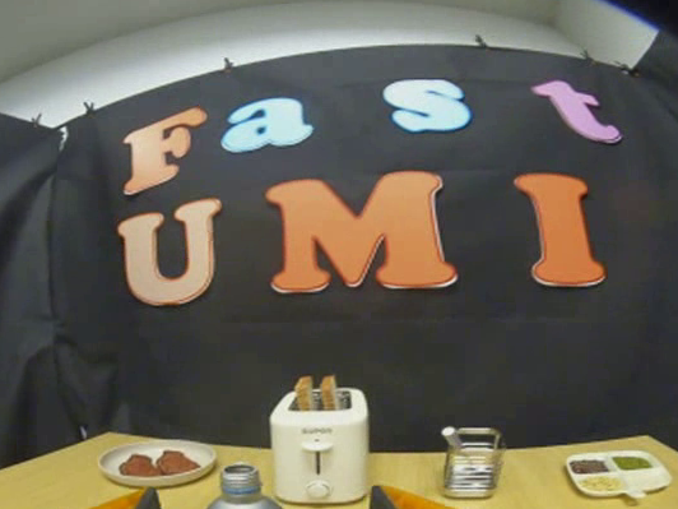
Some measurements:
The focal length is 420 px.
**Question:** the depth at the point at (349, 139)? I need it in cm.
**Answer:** about 93.1 centimeters

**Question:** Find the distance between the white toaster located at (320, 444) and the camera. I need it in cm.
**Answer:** about 49.0 centimeters

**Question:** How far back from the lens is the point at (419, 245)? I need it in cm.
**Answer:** about 86.3 centimeters

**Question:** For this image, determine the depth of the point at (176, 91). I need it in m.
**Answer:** about 1.064 meters

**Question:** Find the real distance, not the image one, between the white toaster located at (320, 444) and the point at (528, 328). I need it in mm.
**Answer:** about 533 millimeters

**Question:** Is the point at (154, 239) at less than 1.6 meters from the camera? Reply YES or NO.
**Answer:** YES

